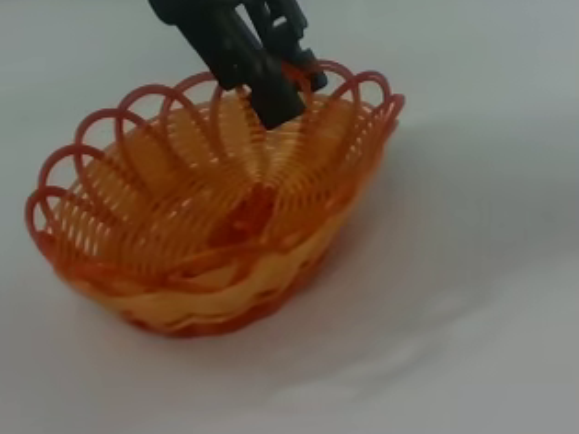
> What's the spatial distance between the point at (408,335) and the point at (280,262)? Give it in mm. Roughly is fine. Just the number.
48
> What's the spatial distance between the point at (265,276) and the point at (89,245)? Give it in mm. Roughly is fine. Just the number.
72
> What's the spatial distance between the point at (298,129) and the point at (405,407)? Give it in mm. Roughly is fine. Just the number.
157
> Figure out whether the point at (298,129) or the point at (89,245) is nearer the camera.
point at (89,245)
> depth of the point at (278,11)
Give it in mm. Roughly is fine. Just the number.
429
